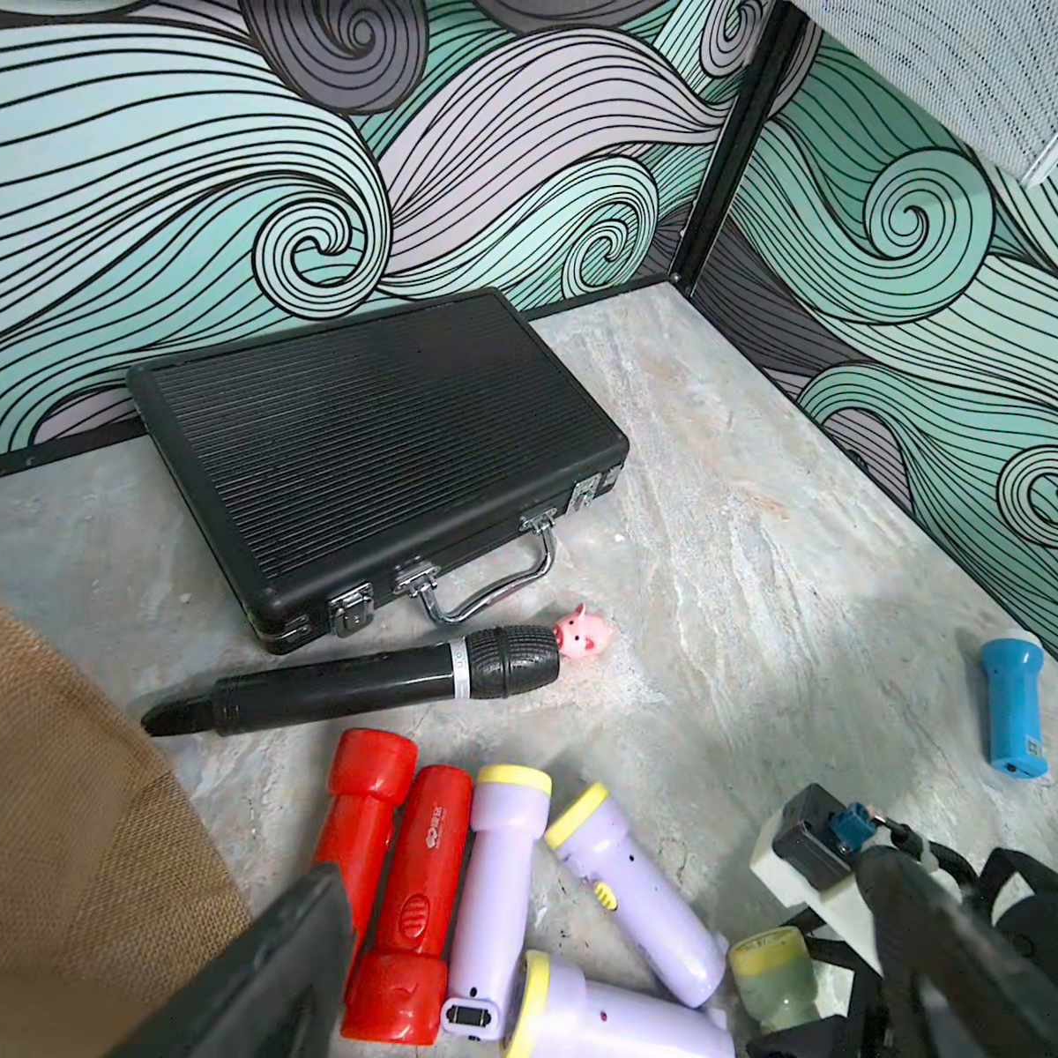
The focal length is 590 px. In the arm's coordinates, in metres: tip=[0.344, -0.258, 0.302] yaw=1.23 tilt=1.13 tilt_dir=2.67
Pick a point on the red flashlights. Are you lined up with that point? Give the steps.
Red flashlights: at (416, 878)
Spot straight below the gripper: (470, 973)
Gap right in the picture ≈ -0.034 m
Gap up in the picture ≈ 0.038 m
Picture right, in the arm's axes = (cos(yaw), sin(yaw)) = (cos(1.23), sin(1.23)) = (0.334, 0.942)
Picture up, in the arm's axes = (-sin(yaw), cos(yaw)) = (-0.942, 0.334)
Move = gap right × picture right + gap up × picture up = -0.034 × (0.334, 0.942) + 0.038 × (-0.942, 0.334) = (-0.047, -0.019) m
Target = tip + move = (0.344, -0.258) + (-0.047, -0.019) = (0.297, -0.277) m
Distance to move = √((-0.047)² + (-0.019)²) = 0.051 m
Lined up (within 0.02 m)? 0.051 ≥ 0.02, so no
